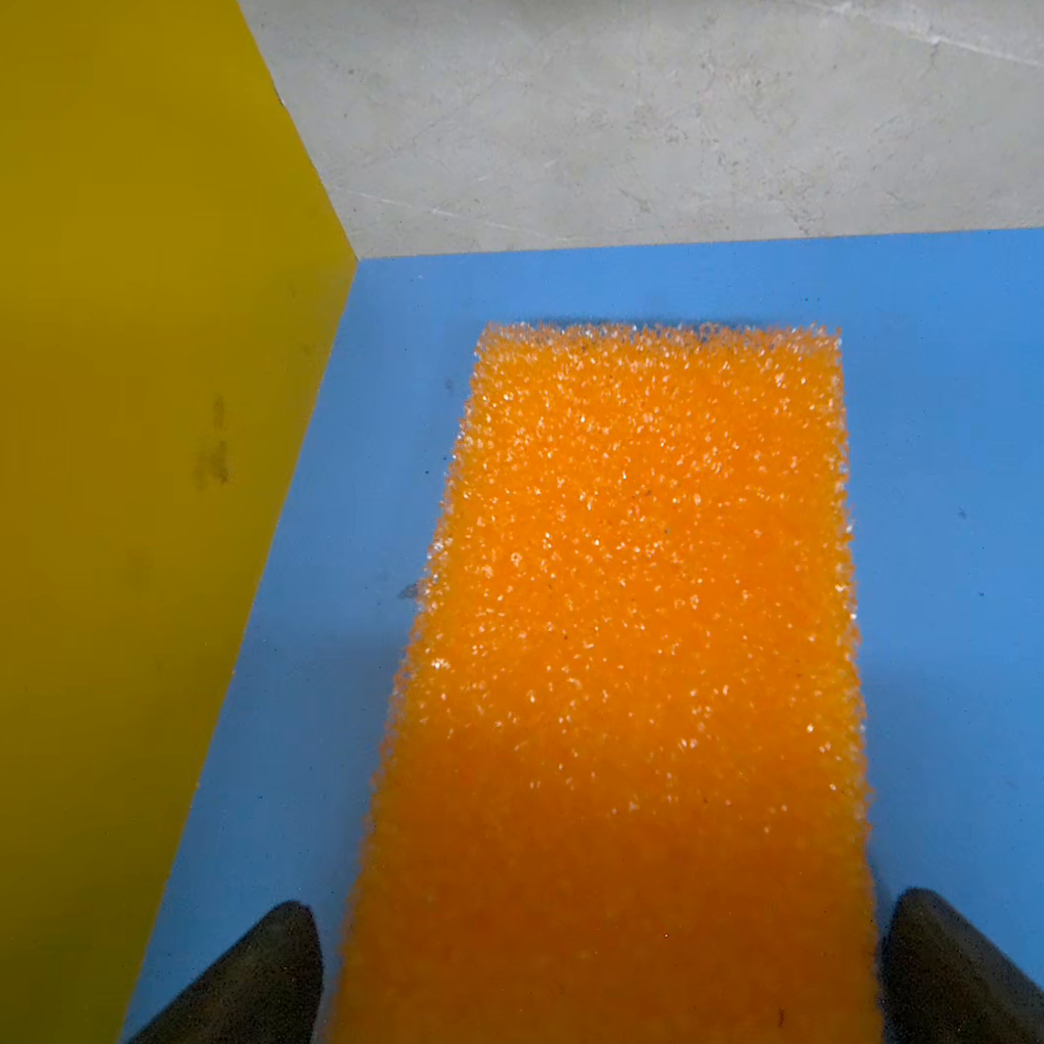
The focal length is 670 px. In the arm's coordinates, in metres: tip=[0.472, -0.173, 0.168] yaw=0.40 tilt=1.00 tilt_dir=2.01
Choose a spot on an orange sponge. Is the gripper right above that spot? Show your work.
Orange sponge: at (630, 667)
Where the gripper would land: (602, 944)
Gap right in the image: about 0.006 m
Gap up in the image: about 0.034 m
Image right, in the arm's axes = (cos(yaw), sin(yaw)) = (cos(0.40), sin(0.40)) = (0.921, 0.389)
Image up, in the arm's axes = (-sin(yaw), cos(yaw)) = (-0.389, 0.921)
Move = gap right * image right + gap up * image up = 0.006 * (0.921, 0.389) + 0.034 * (-0.389, 0.921) = (-0.008, 0.034) m
New position = tip + move = (0.472, -0.173) + (-0.008, 0.034) = (0.464, -0.139) m
Distance to move = sqrt((-0.008)^2 + 0.034^2) = 0.035 m
Lined up (within 0.02 m)? 0.035 >= 0.02, so no
